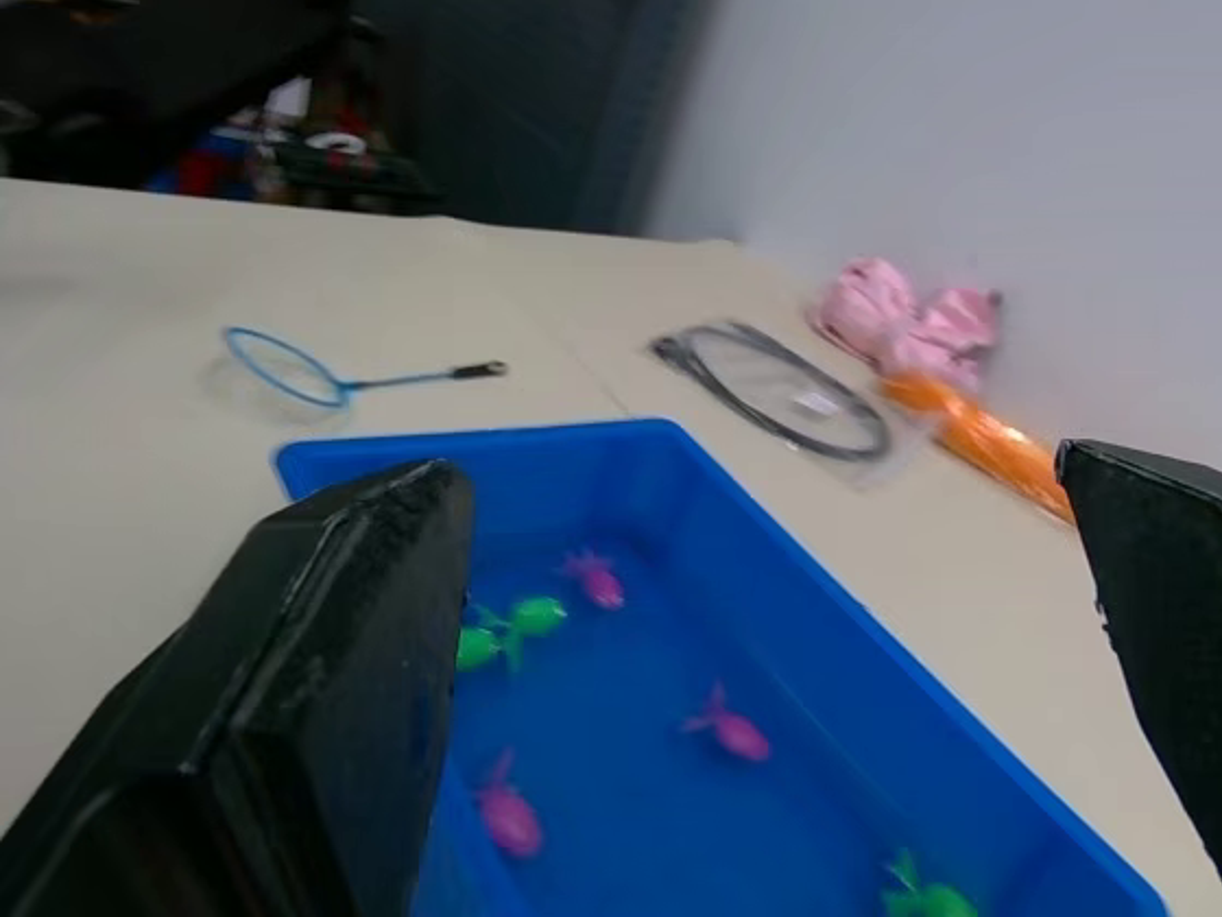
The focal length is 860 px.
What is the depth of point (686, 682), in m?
0.348
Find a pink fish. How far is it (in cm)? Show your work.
Position in the image: (738, 736)
Opposite edges: (705, 709), (767, 758)
Apparent size = √((767 - 705)² + (758 - 709)²) = 79 px
Real size ≈ 3.0 cm
Depth = focal length × real size / apparent size = 860 × 3.0 / 79 = 32.7 cm
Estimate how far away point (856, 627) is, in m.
0.334
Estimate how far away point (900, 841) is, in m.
0.313
